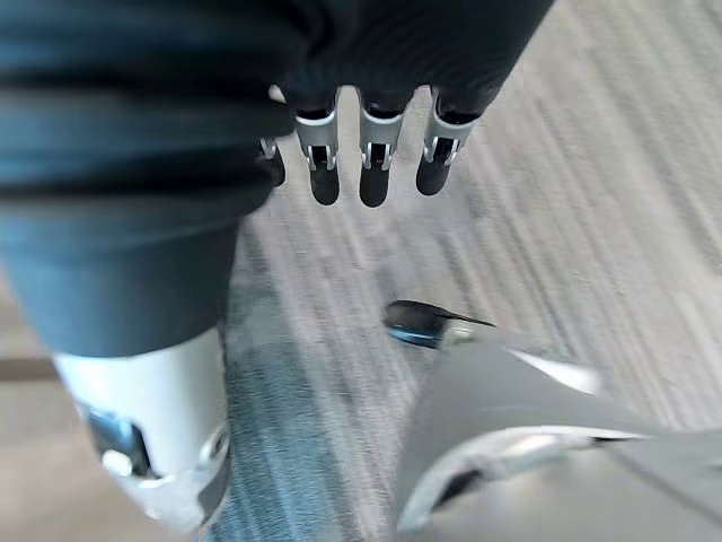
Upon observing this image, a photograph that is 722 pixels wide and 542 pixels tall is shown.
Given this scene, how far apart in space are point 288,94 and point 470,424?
0.411ft

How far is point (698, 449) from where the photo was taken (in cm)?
11.1

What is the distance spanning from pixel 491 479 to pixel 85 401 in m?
0.117

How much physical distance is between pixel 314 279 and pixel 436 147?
1.491 feet

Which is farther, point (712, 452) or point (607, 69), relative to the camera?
point (607, 69)

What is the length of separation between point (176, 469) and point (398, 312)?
49.4cm

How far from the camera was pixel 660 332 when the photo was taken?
1.752 ft

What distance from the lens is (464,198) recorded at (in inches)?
23.08

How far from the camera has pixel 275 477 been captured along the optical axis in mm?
546

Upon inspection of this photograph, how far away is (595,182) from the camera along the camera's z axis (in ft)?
1.892

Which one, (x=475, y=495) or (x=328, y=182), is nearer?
(x=475, y=495)

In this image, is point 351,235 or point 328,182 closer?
point 328,182

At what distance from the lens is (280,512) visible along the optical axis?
1.769ft

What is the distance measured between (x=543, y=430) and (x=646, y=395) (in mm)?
574

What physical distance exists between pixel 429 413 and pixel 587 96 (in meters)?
0.701

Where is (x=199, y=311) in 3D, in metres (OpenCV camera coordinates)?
(-0.029, 0.005, 0.064)

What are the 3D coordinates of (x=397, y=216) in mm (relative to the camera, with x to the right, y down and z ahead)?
(79, -117, 588)

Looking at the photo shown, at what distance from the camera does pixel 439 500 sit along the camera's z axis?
0.113m

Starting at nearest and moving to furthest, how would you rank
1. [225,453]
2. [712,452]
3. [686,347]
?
[225,453] < [712,452] < [686,347]

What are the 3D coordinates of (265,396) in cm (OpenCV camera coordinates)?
(-14.3, 18.6, 56.2)

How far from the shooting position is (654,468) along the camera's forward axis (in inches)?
4.19

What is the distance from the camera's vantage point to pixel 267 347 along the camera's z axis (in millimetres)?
572

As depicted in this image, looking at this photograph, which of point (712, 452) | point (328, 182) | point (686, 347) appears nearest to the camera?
point (712, 452)
